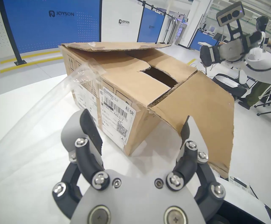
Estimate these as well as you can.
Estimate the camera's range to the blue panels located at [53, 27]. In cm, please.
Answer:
144
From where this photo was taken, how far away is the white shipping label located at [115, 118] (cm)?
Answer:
19
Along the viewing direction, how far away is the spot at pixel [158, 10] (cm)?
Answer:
303
